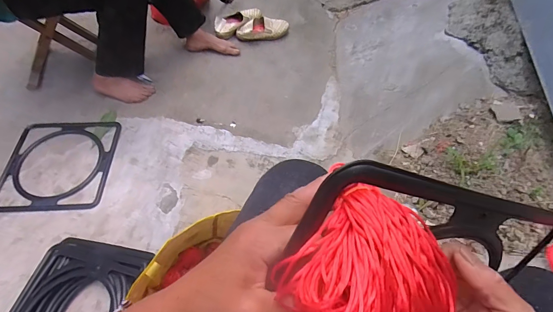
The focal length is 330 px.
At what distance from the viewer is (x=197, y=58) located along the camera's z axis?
129.0 centimetres

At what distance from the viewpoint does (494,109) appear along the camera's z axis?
1052 mm

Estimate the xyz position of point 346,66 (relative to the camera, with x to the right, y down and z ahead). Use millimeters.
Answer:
(283, -362, 1325)

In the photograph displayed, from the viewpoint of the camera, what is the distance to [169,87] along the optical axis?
1.205m

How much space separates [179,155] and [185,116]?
0.162m

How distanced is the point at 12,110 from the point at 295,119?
0.973 m

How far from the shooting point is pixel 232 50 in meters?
1.275

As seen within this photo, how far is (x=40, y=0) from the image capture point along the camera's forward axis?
1.022 m

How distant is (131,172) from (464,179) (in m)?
0.995

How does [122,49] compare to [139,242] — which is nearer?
[139,242]

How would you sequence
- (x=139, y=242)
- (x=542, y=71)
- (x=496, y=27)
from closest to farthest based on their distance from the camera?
(x=139, y=242) < (x=542, y=71) < (x=496, y=27)

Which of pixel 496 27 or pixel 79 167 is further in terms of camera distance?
pixel 496 27

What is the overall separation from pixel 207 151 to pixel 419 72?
81.0 cm

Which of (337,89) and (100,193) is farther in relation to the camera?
(337,89)

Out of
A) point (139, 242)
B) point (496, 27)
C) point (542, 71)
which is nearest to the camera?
point (139, 242)

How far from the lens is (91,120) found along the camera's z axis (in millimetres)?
1102

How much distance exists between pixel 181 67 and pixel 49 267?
2.599 ft

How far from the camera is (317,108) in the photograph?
121.4 cm

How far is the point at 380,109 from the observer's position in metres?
1.167

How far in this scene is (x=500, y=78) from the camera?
1102mm

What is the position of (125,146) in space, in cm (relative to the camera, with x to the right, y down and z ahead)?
(-48.8, -3.1, 105.7)

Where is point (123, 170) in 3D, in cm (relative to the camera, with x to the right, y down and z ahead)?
(-47.4, 4.4, 101.1)

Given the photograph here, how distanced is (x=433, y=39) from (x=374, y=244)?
1253 millimetres
